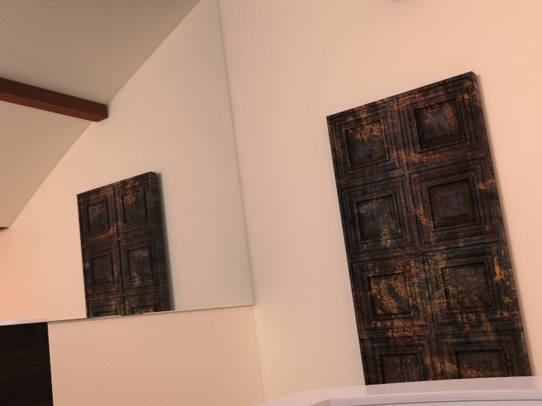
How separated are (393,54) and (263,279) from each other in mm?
1162

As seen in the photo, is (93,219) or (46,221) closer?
(46,221)

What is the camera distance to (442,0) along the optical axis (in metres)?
2.52

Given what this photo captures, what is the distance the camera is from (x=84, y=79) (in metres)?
2.39

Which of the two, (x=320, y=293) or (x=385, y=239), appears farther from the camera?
(x=320, y=293)

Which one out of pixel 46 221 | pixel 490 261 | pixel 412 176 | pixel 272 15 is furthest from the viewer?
pixel 272 15

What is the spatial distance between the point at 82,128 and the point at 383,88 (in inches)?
48.8

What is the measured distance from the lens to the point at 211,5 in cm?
320

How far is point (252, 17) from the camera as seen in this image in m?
3.12

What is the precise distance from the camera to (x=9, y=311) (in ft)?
6.27

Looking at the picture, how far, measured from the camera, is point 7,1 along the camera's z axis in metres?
2.20

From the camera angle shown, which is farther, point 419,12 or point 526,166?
point 419,12

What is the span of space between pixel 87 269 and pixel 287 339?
103 cm

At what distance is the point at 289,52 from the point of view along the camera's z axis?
2946 mm

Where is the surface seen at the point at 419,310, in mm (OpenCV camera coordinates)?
(575, 419, 2360)

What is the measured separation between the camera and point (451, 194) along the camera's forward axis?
2.32m

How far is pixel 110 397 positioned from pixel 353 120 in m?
1.47

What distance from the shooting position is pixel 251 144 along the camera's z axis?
3014 mm

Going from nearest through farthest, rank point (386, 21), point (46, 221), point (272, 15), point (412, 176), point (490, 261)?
1. point (46, 221)
2. point (490, 261)
3. point (412, 176)
4. point (386, 21)
5. point (272, 15)

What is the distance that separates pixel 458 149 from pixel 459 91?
0.23 metres

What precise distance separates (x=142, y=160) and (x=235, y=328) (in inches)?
34.1

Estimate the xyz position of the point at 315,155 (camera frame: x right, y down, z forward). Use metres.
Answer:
(0.20, -0.21, 2.78)

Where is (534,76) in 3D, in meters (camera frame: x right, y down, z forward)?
(0.96, -0.46, 2.26)
